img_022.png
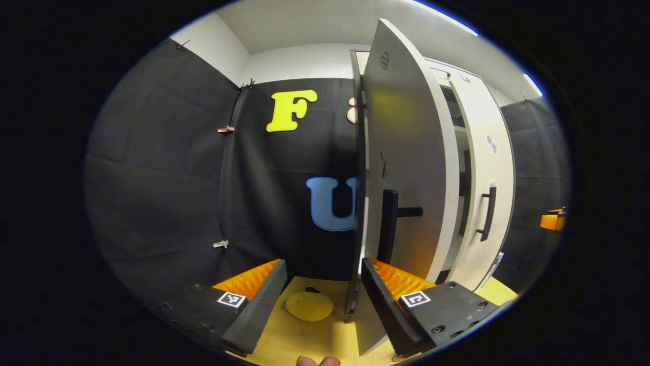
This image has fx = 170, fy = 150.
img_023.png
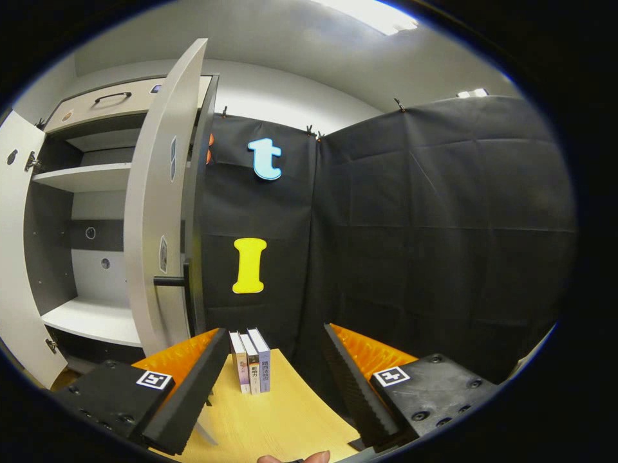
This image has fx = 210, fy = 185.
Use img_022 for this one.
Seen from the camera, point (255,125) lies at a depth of 34.2 inches.
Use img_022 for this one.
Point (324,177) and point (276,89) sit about 30.2 inches from each other.
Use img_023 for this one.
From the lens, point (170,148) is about 6.6 inches away.
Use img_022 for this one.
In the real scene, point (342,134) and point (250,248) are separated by 37.2 inches, point to point.
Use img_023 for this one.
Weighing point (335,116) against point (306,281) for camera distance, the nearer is point (306,281).
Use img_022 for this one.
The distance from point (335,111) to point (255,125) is 19.3 inches.
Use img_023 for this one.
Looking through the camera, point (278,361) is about 29.1 inches away.
